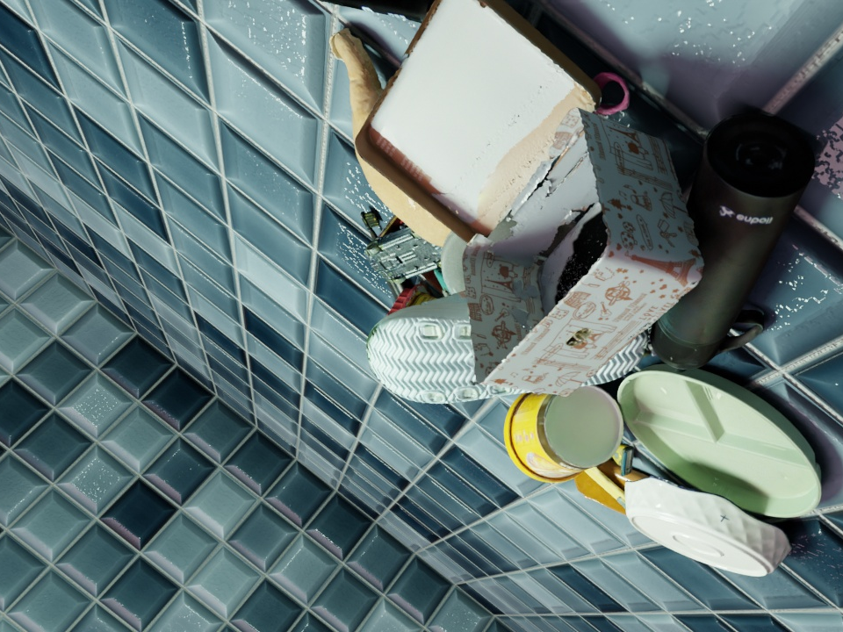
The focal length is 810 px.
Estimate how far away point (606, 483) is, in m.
1.087
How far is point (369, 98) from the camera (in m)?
0.681
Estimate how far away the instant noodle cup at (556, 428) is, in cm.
91.8
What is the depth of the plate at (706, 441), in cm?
83.7
